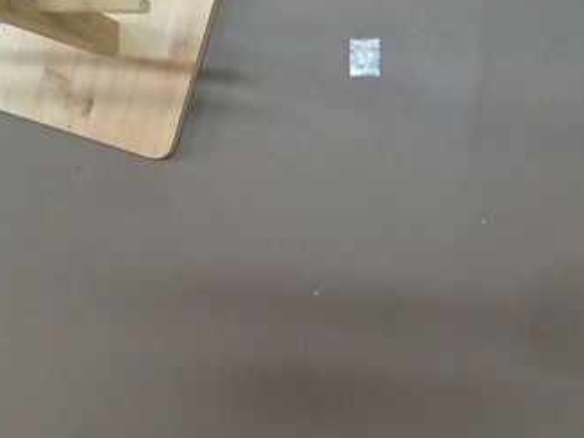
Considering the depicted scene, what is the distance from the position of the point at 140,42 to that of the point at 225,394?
0.29m

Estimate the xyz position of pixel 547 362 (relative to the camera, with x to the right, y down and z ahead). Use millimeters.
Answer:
(209, 117, 548)

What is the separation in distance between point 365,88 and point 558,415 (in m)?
0.31

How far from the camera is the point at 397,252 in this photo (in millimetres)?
556

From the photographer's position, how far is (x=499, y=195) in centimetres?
54.1

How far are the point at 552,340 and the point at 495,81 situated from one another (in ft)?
0.70

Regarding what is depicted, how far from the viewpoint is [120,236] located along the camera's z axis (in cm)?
58.6

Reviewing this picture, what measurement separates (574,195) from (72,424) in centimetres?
46.0

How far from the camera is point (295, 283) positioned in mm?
570

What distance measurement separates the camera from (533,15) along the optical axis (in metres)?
0.53

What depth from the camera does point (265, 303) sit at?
57.5 centimetres

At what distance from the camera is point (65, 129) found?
1.876 ft

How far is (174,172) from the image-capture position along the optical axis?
1.887ft

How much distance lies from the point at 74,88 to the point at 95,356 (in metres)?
0.22

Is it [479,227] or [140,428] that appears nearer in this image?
[479,227]

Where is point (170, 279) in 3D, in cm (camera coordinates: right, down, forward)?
(-9.9, 5.0, 58.4)

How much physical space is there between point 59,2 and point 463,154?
1.011 ft

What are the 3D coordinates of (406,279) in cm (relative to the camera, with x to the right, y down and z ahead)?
(9.4, 4.9, 55.7)

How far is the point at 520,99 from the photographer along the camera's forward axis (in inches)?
20.96

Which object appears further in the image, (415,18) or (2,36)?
(2,36)
